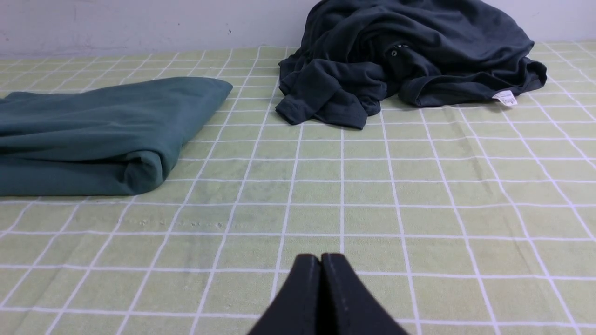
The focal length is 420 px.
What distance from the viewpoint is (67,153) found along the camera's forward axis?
39.6 cm

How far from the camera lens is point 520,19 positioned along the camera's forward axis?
69.7 cm

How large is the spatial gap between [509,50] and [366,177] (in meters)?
0.282

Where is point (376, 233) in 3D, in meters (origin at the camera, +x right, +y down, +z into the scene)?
(0.057, 0.048, 0.342)

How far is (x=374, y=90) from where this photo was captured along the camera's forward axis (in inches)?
20.98

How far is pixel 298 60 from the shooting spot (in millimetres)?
598

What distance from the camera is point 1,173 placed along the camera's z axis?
0.405 meters

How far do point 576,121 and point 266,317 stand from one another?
0.512 m

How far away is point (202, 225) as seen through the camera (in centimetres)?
36.0

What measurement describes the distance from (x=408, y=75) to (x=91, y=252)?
16.15 inches

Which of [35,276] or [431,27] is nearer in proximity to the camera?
[35,276]

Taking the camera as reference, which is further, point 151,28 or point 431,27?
point 151,28

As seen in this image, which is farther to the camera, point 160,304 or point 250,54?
point 250,54

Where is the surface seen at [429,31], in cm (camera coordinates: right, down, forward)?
(14.7, -17.3, 51.2)

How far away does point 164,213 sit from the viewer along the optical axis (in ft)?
1.233

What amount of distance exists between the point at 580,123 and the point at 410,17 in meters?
0.232

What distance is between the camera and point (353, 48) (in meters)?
0.542

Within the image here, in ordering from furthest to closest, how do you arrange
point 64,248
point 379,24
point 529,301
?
point 379,24, point 64,248, point 529,301

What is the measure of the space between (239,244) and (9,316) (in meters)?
0.163

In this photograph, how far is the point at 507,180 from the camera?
0.396m

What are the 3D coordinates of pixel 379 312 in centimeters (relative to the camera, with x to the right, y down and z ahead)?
(1.4, 2.7, 8.4)

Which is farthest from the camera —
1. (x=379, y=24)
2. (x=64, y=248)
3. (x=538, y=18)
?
(x=538, y=18)

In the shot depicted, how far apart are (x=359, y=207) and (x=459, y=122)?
201 mm
